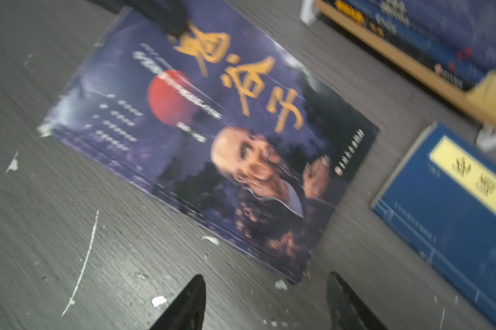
**Question:** Someone sees this photo reflected in a mirror. Which half, left or right, should they look at to find the dark blue book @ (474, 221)?
**Answer:** left

**Question:** Taking the dark blue book as zero, is the gripper's sideways error toward the camera's left or right?
**Answer:** left

